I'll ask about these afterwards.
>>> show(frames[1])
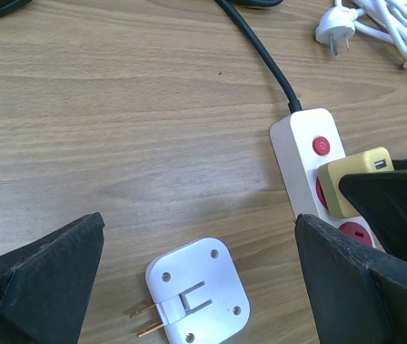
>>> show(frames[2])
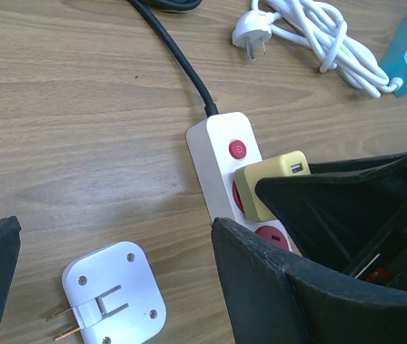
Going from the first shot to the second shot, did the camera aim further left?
No.
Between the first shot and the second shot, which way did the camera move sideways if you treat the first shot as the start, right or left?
Right.
